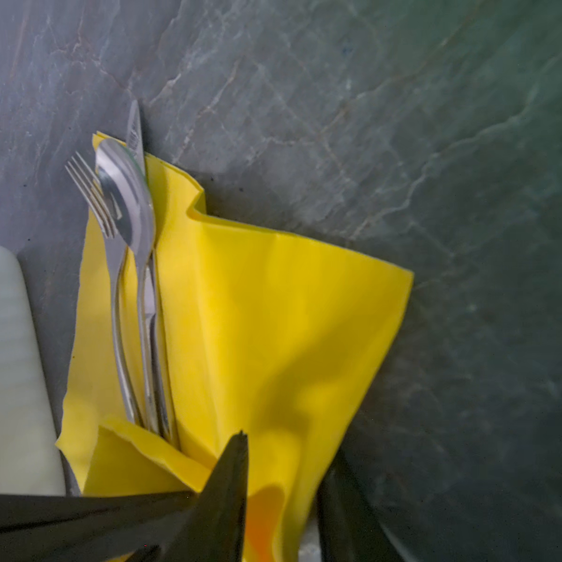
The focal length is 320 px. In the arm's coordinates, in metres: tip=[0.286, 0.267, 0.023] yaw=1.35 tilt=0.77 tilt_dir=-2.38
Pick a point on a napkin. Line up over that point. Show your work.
Napkin: at (282, 309)
Where the gripper would land: (285, 445)
Gap right in the picture ≈ -0.003 m
Gap up in the picture ≈ 0.039 m
Picture right, in the arm's axes = (cos(yaw), sin(yaw)) = (cos(1.35), sin(1.35)) = (0.219, 0.976)
Picture up, in the arm's axes = (-sin(yaw), cos(yaw)) = (-0.976, 0.219)
Move = gap right · picture right + gap up · picture up = -0.003 · (0.219, 0.976) + 0.039 · (-0.976, 0.219) = (-0.039, 0.006) m
New position = tip + move = (0.286, 0.267) + (-0.039, 0.006) = (0.247, 0.273) m
Length of the move = √((-0.039)² + 0.006²) = 0.039 m
Already lined up (within 0.02 m)? 0.039 ≥ 0.02, so no
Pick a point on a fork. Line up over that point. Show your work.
Fork: at (82, 174)
Where the gripper would land: (285, 445)
Gap right in the picture ≈ -0.155 m
Gap up in the picture ≈ 0.097 m
Picture right, in the arm's axes = (cos(yaw), sin(yaw)) = (cos(1.35), sin(1.35)) = (0.219, 0.976)
Picture up, in the arm's axes = (-sin(yaw), cos(yaw)) = (-0.976, 0.219)
Move = gap right · picture right + gap up · picture up = -0.155 · (0.219, 0.976) + 0.097 · (-0.976, 0.219) = (-0.129, -0.130) m
New position = tip + move = (0.286, 0.267) + (-0.129, -0.130) = (0.157, 0.137) m
Length of the move = √((-0.129)² + (-0.130)²) = 0.183 m
Already lined up (within 0.02 m)? 0.183 ≥ 0.02, so no
